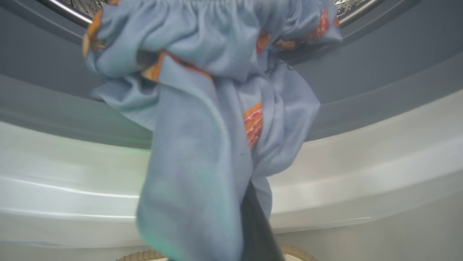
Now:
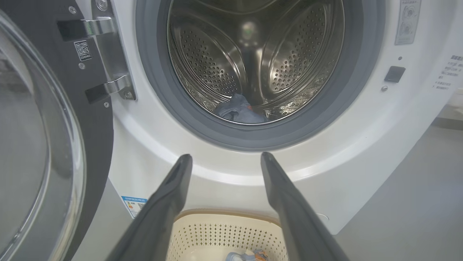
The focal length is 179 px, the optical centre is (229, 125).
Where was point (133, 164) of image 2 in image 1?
out of view
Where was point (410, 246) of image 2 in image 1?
[423, 211]
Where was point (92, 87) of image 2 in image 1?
out of view
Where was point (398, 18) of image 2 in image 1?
out of view
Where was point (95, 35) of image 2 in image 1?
out of view
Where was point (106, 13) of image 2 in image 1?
out of view
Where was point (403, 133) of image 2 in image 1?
out of view
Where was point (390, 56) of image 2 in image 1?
out of view
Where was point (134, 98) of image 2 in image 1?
out of view
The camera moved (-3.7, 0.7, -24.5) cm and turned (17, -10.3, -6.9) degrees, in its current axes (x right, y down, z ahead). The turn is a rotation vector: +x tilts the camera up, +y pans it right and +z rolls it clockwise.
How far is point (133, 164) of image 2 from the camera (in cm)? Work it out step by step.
In image 1: out of view, so can't triangulate
Depth ≈ 36.6 cm
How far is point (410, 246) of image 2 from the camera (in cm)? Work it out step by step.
In image 1: (423, 211)
Lens distortion: too large to triangulate
Depth ≈ 46.3 cm
